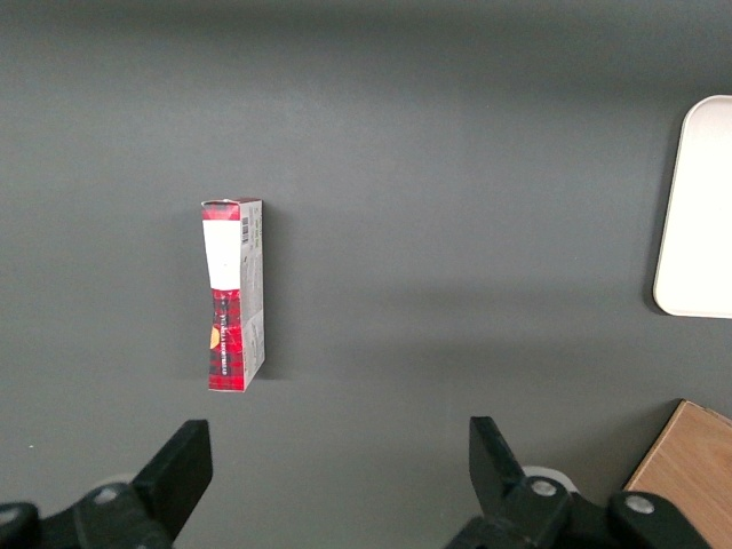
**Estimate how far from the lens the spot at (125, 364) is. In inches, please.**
22 inches

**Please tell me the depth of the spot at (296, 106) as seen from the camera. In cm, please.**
50 centimeters

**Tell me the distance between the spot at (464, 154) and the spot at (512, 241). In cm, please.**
12 centimeters

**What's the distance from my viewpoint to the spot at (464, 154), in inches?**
20 inches

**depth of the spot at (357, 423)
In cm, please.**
57 centimeters

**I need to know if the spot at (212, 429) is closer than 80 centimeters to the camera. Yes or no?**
yes

